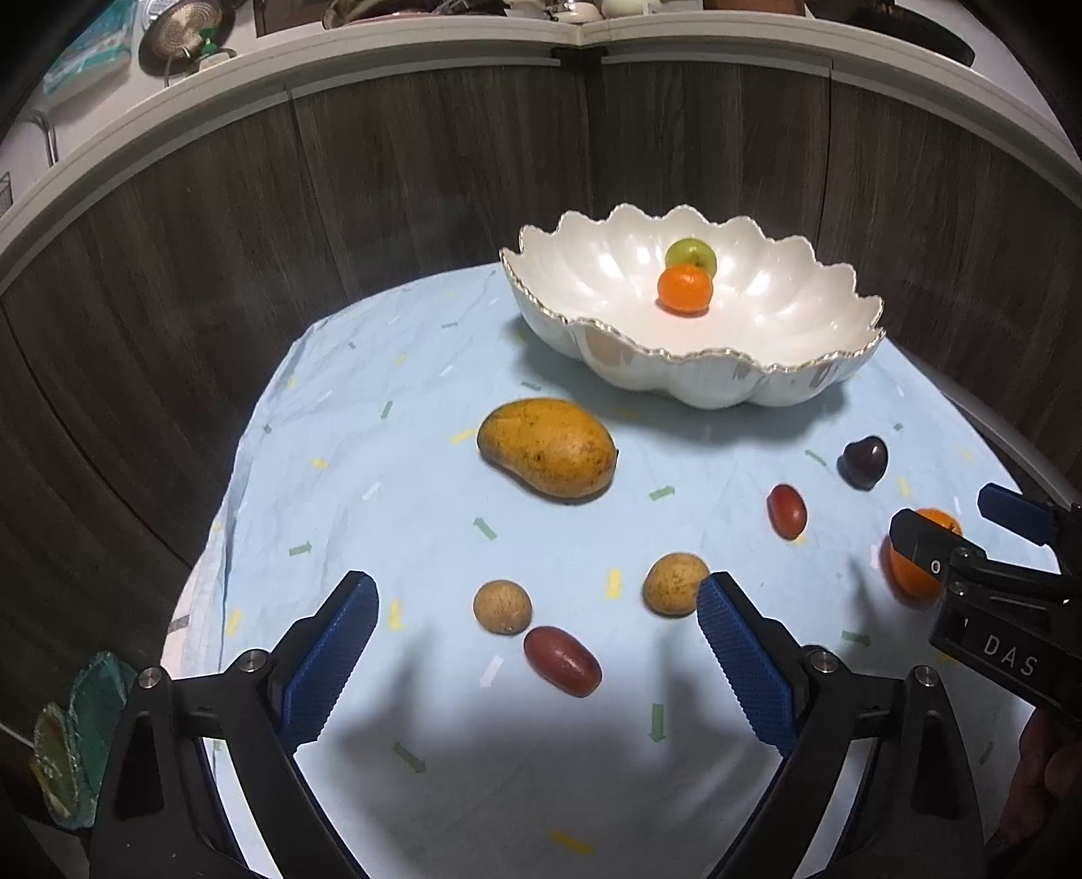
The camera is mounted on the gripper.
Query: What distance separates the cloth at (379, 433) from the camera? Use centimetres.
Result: About 24.7 cm.
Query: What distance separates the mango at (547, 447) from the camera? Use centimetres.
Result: About 18.8 cm.
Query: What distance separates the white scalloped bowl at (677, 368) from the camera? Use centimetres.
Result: About 18.3 cm.
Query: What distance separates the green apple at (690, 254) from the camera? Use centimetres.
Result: About 30.8 cm.
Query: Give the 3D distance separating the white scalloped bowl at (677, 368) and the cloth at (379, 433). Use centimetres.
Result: About 17.8 cm.
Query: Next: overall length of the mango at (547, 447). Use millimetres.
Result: About 71 mm.
